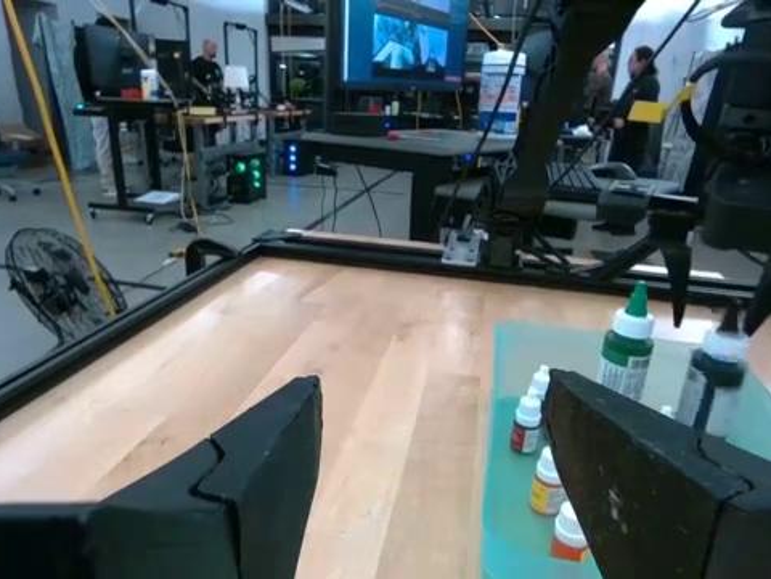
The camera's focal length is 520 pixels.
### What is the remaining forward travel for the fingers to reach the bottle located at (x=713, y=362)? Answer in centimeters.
22.0 cm in the pointing direction.

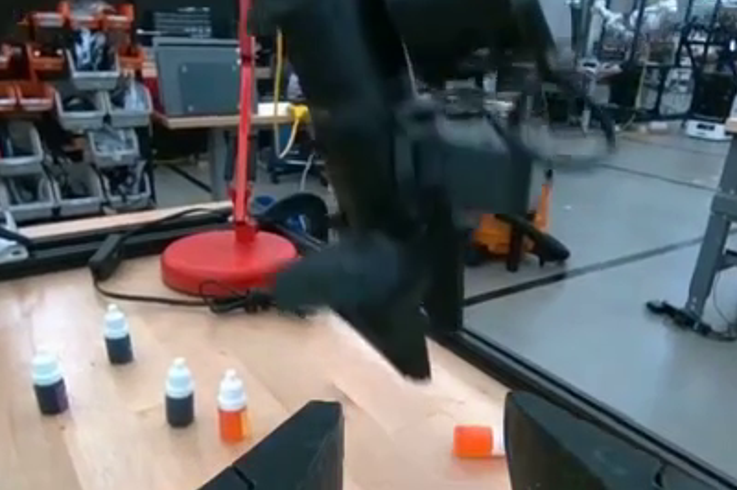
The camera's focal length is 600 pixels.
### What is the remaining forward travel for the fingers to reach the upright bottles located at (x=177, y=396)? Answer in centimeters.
25.6 cm in the pointing direction.

